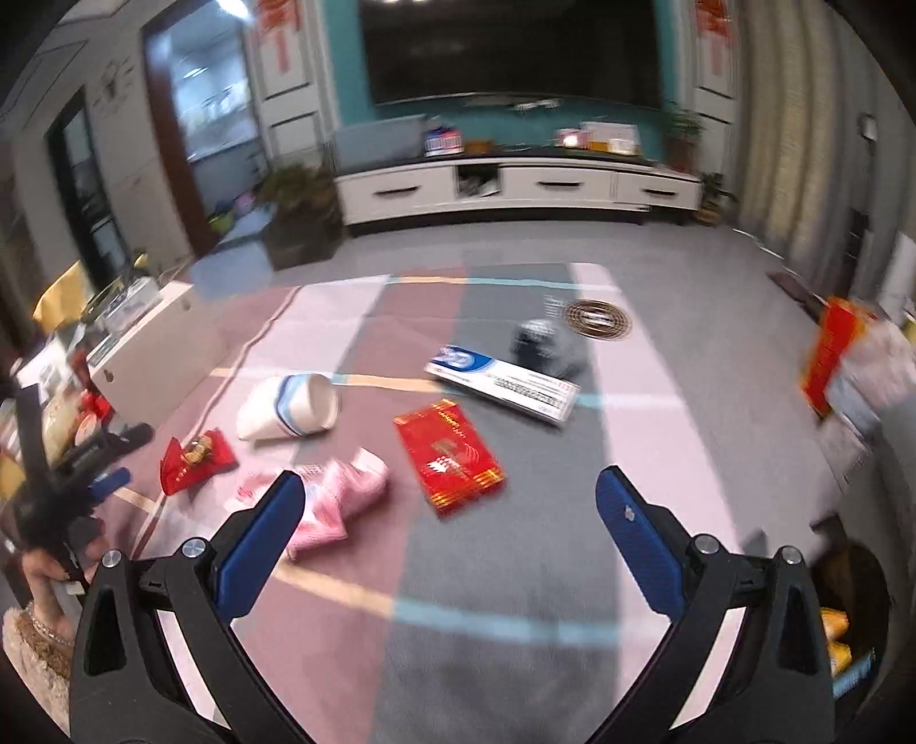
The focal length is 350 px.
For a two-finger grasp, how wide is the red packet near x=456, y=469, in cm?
5.4 centimetres.
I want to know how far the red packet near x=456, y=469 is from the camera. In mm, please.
251 millimetres.
